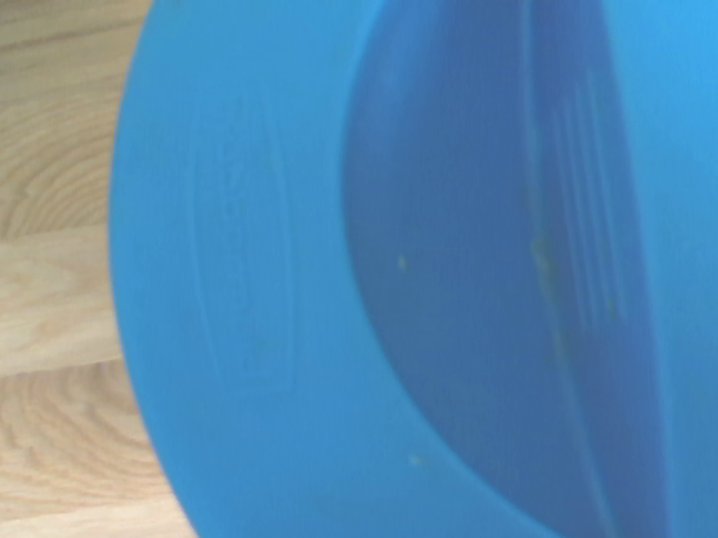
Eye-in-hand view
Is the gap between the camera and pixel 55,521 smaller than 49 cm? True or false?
true
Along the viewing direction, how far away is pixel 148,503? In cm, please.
~32.2 cm
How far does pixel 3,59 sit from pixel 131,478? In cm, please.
~16.5 cm
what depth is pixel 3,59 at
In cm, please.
~35.0 cm
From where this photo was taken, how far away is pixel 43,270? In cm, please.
~33.6 cm
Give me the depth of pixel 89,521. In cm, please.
~32.0 cm
